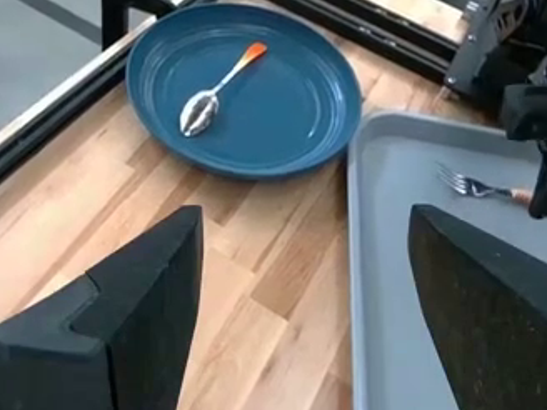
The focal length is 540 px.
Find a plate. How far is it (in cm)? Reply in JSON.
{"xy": [281, 130], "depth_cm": 57.8}
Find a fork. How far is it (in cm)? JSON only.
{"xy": [466, 184], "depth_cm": 57.8}
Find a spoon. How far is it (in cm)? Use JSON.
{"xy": [202, 105], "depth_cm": 56.7}
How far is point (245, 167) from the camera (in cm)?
53.1
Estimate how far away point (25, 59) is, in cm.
180.5
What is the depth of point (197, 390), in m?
0.400
